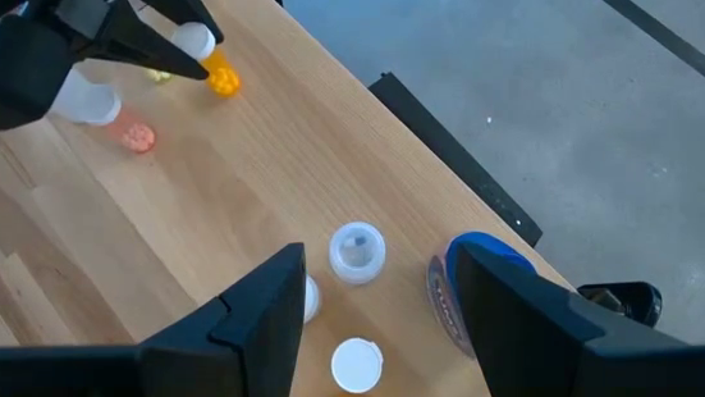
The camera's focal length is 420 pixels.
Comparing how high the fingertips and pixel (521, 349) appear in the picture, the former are higher.
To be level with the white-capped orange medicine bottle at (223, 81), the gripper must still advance 23.0 cm.
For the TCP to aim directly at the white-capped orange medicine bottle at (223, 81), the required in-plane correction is 10.6 cm left and 2.1 cm up.
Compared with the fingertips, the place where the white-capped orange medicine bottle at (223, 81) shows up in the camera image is higher.
